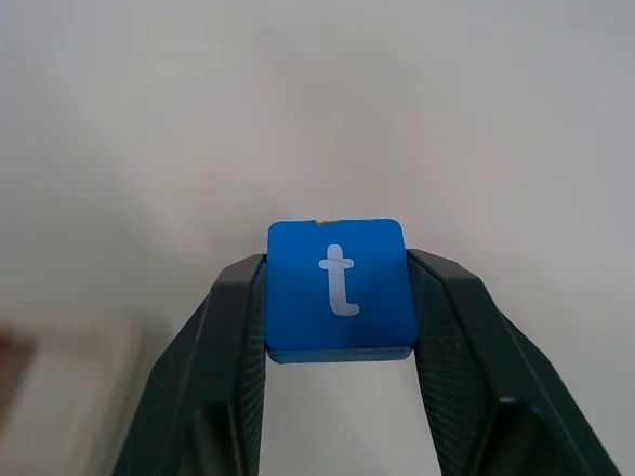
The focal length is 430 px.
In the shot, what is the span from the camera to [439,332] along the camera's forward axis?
7.5 centimetres

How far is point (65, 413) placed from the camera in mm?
114

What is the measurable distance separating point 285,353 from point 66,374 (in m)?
0.072

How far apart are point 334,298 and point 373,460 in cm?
3.9

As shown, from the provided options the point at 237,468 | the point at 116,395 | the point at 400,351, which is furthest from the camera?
the point at 116,395

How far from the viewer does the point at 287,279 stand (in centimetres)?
9.7

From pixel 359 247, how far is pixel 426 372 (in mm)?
32

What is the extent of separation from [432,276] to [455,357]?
0.019 metres

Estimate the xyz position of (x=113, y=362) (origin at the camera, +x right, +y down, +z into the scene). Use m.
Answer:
(-0.058, 0.035, 0.120)

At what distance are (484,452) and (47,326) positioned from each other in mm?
123

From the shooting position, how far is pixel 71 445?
0.110 m

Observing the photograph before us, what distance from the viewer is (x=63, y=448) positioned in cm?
11.0

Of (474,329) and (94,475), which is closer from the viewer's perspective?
(474,329)

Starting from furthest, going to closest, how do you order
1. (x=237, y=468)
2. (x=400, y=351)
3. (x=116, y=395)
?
(x=116, y=395), (x=400, y=351), (x=237, y=468)

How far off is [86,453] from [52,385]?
0.022m

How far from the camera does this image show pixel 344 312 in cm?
9.2

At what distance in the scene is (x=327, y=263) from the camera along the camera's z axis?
0.326 feet

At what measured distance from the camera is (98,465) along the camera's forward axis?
10.7 centimetres

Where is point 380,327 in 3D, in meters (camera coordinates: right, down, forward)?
(0.013, 0.019, 0.090)

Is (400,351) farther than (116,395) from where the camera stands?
No

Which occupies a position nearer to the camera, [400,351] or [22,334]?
[400,351]

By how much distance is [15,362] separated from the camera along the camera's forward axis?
0.399 feet

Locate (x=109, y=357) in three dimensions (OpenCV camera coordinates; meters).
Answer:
(-0.059, 0.034, 0.121)
